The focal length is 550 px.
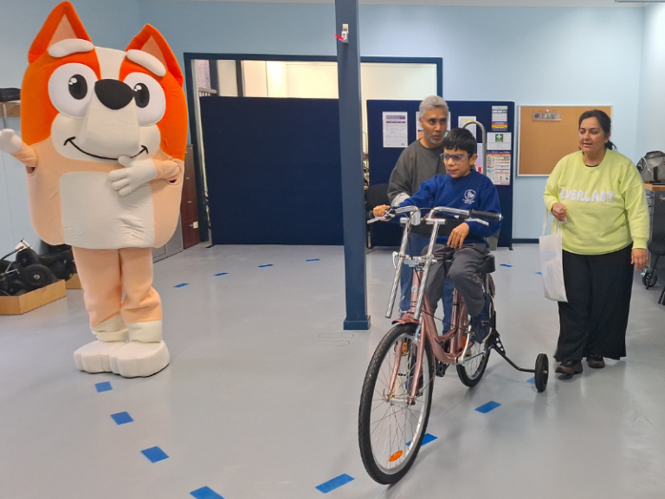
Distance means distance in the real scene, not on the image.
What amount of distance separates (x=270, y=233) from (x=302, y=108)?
155 cm

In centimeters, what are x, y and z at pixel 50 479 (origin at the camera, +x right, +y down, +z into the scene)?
(-103, 84, 202)

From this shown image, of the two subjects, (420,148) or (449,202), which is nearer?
(449,202)

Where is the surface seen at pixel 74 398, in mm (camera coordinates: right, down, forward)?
(-1268, 729, 2699)

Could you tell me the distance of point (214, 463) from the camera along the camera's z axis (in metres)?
2.08

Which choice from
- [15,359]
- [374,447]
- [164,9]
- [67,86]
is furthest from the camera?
[164,9]

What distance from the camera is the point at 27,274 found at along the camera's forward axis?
4227 millimetres

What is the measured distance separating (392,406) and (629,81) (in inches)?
223

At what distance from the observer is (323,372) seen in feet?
9.56

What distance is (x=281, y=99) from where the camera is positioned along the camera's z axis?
648cm

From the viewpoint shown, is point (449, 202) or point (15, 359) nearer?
point (449, 202)

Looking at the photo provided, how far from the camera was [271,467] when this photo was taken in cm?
204

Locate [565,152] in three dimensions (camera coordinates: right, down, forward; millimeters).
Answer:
(2640, -1102, 6223)

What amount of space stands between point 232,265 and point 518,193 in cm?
339

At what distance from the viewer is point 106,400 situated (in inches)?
104

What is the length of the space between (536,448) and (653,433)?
0.50 m

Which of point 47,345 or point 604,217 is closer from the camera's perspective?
point 604,217

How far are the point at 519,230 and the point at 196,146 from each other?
407 cm

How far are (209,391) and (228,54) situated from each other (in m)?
4.81

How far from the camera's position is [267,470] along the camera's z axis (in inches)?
79.4

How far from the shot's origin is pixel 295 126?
6535 millimetres

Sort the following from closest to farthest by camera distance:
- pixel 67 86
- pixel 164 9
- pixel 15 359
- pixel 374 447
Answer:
pixel 374 447
pixel 67 86
pixel 15 359
pixel 164 9

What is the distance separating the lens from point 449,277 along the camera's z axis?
2.25 meters
